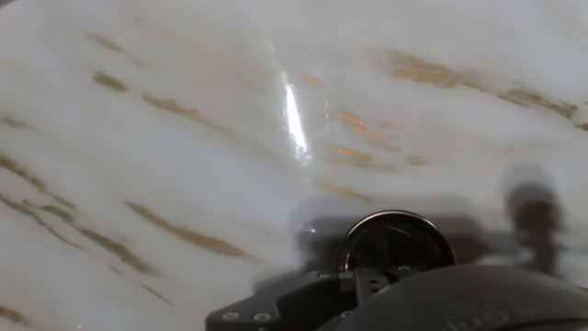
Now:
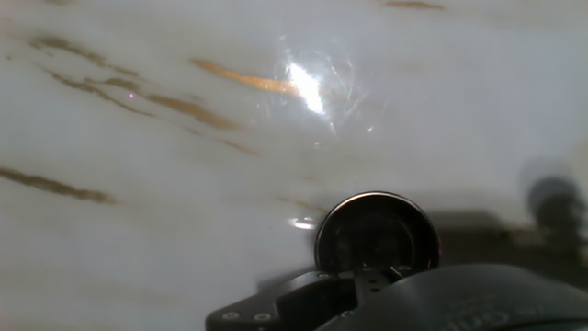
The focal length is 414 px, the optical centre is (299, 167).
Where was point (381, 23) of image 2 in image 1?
[312, 203]
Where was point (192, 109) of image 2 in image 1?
[120, 250]
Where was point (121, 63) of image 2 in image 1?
[61, 194]
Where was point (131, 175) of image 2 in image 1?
[50, 301]
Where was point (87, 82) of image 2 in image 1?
[25, 205]
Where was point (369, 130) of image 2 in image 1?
hidden
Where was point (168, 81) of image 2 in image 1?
[102, 219]
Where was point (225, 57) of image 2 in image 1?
[161, 206]
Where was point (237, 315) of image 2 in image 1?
on the gripper
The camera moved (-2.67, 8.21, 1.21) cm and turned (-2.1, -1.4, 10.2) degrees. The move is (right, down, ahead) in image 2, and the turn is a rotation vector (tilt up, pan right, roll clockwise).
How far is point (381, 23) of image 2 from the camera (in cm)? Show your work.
Match in image 1: (312, 203)
Lens distortion: small
Corrected for the turn = (312, 203) rotated by (2.1, 1.4, -10.2) degrees = (327, 184)
Disparity in y = 184 - 23 = 161 px
Pixels from centre = 184 - 167 = 17 px
Depth = (focal length × move down - pixels from centre × move ahead) / disparity = (414 × 8.21 - 17 × 1.21) / 161 = (3398.94 - 20.57) / 161 = 3378.37 / 161 = 21.0 cm
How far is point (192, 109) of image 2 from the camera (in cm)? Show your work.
Match in image 1: (120, 250)
Lens distortion: small
Corrected for the turn = (120, 250) rotated by (2.1, 1.4, -10.2) degrees = (149, 263)
Disparity in y = 263 - 109 = 154 px
Pixels from centre = 263 - 167 = 96 px
Depth = (focal length × move down - pixels from centre × move ahead) / disparity = (414 × 8.21 - 96 × 1.21) / 154 = (3398.94 - 116.16) / 154 = 3282.78 / 154 = 21.3 cm
